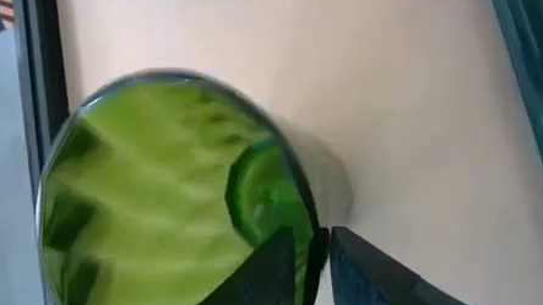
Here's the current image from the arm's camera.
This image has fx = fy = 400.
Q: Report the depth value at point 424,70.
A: 23.1cm
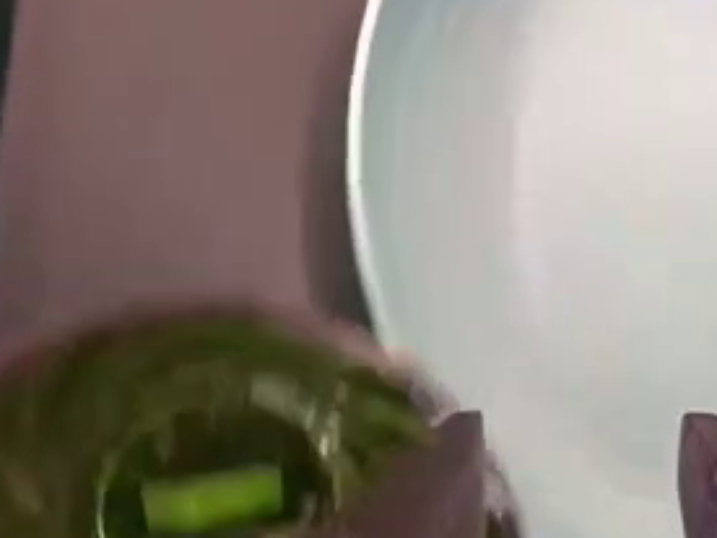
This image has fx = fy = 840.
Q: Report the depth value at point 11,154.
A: 23.8cm
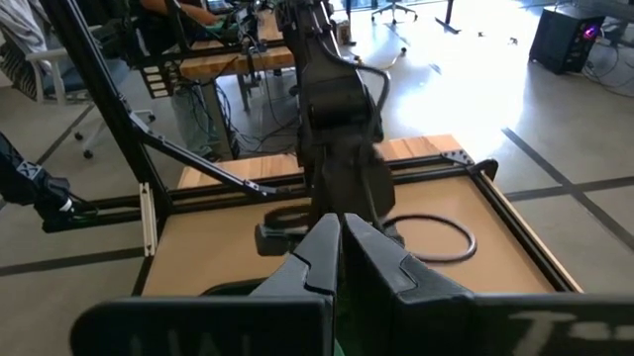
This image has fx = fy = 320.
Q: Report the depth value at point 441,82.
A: 305.2cm
